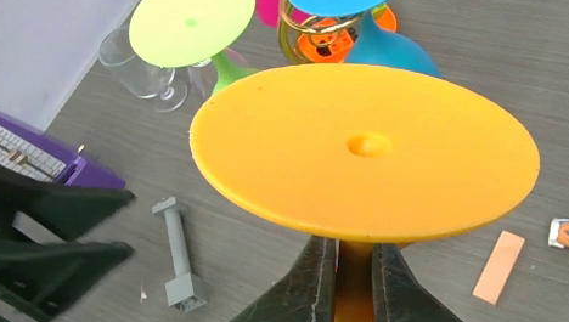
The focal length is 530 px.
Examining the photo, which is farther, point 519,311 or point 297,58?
point 297,58

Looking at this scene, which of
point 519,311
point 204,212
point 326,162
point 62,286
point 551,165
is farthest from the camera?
point 204,212

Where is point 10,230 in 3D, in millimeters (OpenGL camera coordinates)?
(-221, -58, -464)

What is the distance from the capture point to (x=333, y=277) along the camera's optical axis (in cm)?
11.2

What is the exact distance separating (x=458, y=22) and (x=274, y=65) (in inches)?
10.24

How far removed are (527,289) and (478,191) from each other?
0.451 metres

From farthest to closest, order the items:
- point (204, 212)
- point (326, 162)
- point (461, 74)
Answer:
point (204, 212)
point (461, 74)
point (326, 162)

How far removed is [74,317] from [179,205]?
0.185 m

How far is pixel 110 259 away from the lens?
43.6cm

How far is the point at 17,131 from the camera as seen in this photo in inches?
25.73

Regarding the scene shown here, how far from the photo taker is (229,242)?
2.113ft

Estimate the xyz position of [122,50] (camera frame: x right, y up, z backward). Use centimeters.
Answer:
(-20.9, 14.4, -74.0)

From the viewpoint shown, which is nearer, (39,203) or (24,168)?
(39,203)

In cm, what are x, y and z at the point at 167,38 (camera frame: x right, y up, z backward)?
(-6.4, 6.8, -31.1)

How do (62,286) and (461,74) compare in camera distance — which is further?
(461,74)

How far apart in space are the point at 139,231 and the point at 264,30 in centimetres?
33.6

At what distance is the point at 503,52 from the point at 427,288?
312 mm

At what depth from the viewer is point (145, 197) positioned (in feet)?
2.384

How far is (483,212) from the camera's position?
0.312ft

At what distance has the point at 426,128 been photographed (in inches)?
4.71

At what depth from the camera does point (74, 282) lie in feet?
1.412

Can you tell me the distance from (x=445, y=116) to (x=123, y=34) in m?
0.682

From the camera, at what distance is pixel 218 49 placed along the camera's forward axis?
0.968 feet
